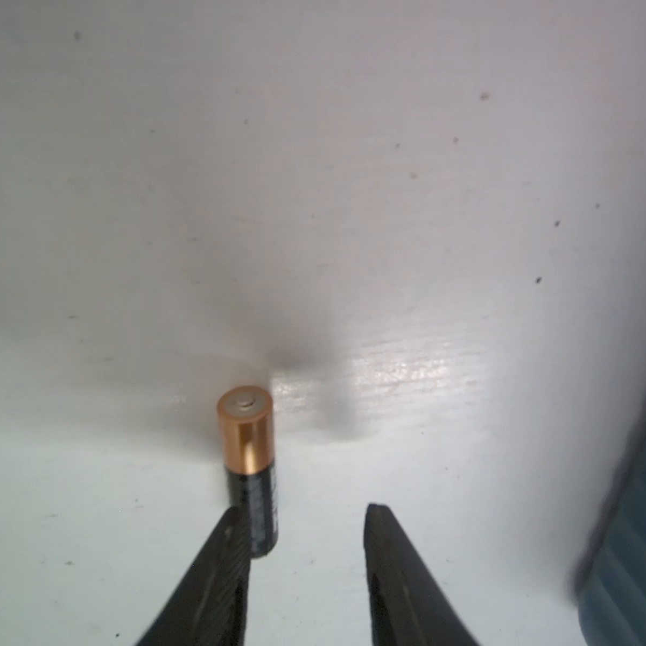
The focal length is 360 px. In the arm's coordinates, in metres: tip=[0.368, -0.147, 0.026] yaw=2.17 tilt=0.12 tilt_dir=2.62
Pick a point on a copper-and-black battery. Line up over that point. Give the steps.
Copper-and-black battery: pixel (246, 447)
Spot straight below the gripper: (307, 471)
Error right in the image ≈ -0.015 m
Error up in the image ≈ 0.020 m
Image right, in the arm's axes = (cos(yaw), sin(yaw)) = (cos(2.17), sin(2.17)) = (-0.564, 0.826)
Image up, in the arm's axes = (-sin(yaw), cos(yaw)) = (-0.826, -0.564)
Move = error right * image right + error up * image up = -0.015 * (-0.564, 0.826) + 0.020 * (-0.826, -0.564) = (-0.008, -0.024) m
Goal = tip + move = (0.368, -0.147) + (-0.008, -0.024) = (0.360, -0.171) m
Distance to move = sqrt((-0.008)^2 + (-0.024)^2) = 0.025 m
Lined up to begin with (within 0.02 m)? 0.025 >= 0.02, so no
